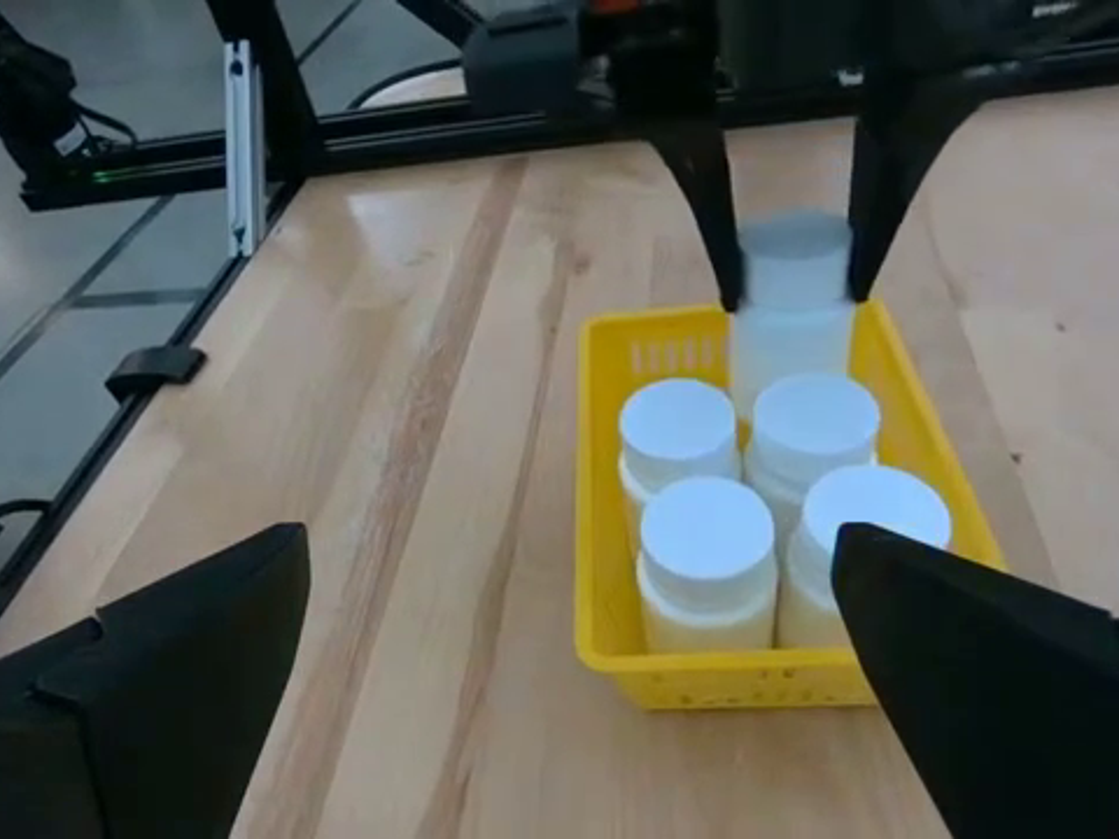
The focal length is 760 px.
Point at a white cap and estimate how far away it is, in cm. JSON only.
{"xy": [796, 245], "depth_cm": 23.6}
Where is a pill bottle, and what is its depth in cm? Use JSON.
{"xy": [796, 318], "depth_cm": 24.2}
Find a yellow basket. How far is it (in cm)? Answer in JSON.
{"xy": [644, 348], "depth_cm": 29.8}
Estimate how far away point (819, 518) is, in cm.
19.9
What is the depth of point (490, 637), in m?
0.278
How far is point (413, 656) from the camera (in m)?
0.279
